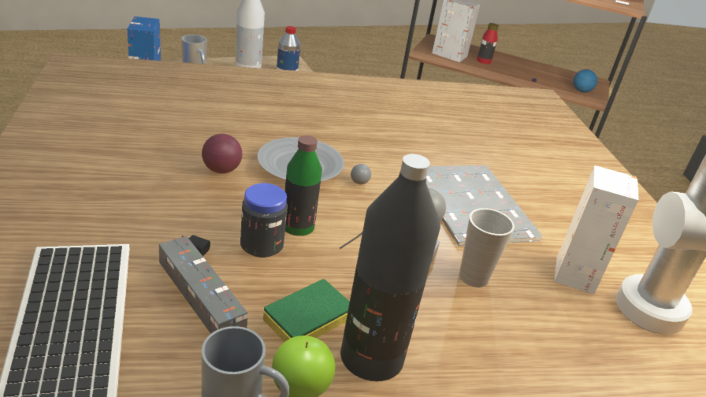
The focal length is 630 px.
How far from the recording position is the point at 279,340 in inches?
34.02

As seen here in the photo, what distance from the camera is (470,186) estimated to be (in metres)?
1.254

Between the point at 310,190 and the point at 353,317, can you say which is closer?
the point at 353,317

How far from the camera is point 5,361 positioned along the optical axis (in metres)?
0.759

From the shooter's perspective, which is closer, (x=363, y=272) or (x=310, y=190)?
(x=363, y=272)

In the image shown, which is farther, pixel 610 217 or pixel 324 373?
pixel 610 217

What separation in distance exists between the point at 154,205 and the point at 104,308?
265mm

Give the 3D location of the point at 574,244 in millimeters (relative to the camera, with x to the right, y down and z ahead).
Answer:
(353, 73, 1007)

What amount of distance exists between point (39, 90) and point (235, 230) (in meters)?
0.633

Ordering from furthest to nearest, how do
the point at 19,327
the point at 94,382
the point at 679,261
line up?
the point at 679,261, the point at 19,327, the point at 94,382

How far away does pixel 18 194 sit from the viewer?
1048 mm

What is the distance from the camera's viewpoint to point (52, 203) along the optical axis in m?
1.042

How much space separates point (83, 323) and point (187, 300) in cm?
14.0

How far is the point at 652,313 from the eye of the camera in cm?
96.8

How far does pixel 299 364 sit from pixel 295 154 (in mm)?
366

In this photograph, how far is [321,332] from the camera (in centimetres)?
87.7

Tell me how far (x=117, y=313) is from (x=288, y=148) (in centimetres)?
53.6

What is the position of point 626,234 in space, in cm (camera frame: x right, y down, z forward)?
(52.1, 6.8, 120.6)

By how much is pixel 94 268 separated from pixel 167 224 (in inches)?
6.26

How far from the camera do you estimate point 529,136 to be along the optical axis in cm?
150.0

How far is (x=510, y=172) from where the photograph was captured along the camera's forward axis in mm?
1342

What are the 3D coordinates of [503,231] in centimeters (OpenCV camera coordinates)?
(23.7, 5.3, 99.6)

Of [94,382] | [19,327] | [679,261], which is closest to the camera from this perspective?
[94,382]
